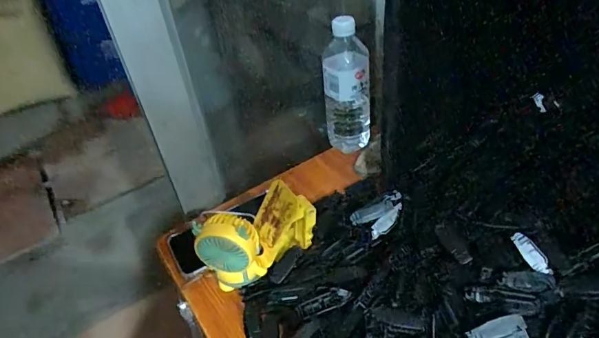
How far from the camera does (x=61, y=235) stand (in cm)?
150.0

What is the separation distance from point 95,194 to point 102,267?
437 mm

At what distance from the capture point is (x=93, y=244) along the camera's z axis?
4.821 ft

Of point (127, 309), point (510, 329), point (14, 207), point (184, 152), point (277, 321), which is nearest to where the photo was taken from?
point (510, 329)

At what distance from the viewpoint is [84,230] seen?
1511 millimetres

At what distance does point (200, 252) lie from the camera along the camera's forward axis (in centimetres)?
45.3

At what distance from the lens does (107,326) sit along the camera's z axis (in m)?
1.166

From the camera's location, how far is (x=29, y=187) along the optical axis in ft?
5.486

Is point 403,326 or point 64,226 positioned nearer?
point 403,326

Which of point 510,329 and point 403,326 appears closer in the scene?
point 510,329

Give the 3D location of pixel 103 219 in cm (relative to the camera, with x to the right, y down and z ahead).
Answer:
(-72.2, 18.7, 153.5)

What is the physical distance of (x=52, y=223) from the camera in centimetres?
153.3

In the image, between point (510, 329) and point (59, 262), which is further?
point (59, 262)

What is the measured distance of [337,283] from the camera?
447mm

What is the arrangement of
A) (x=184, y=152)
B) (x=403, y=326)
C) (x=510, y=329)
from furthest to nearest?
1. (x=184, y=152)
2. (x=403, y=326)
3. (x=510, y=329)

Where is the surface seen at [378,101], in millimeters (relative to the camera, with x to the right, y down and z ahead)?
(125, -107, 659)

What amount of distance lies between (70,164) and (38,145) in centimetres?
23.5

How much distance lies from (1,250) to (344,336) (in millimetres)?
1621

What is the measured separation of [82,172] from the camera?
1728 mm

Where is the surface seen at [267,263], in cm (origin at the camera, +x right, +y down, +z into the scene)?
(-3.7, 10.8, 47.7)

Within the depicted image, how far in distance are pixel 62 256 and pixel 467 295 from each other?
1.434 meters

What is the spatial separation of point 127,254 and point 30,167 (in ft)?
2.227

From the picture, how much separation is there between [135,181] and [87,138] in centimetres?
26.5
